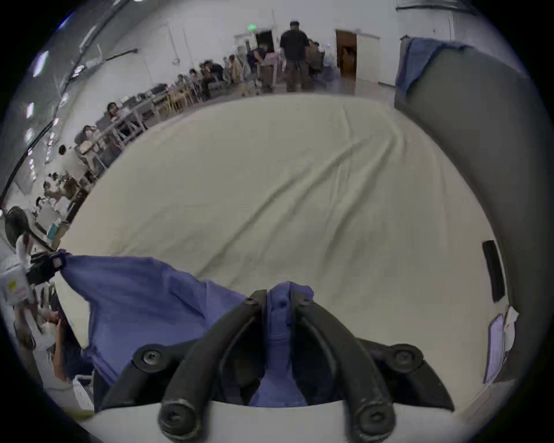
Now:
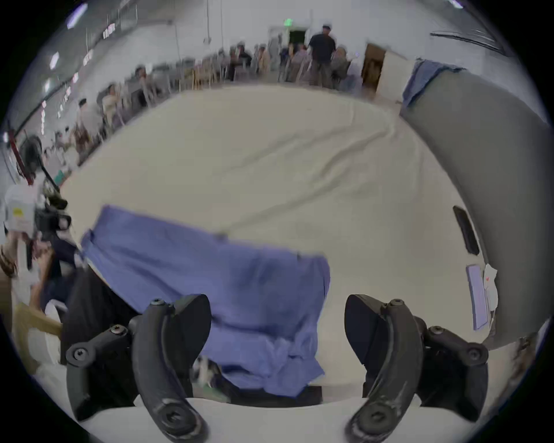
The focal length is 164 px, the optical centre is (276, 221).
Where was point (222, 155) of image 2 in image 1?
[178, 250]
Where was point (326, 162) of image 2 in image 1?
[328, 244]
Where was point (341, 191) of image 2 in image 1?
[354, 303]
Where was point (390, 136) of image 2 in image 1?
[401, 149]
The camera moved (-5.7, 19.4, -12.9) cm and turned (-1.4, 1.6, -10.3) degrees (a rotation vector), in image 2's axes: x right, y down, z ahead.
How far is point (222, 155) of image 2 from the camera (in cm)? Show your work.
Same point in image 1: (178, 250)
Lens distortion: too large to triangulate
Depth by eye: about 40.5 cm
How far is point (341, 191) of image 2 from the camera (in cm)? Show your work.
Same point in image 1: (354, 303)
Lens distortion: too large to triangulate
Depth by eye: about 33.1 cm
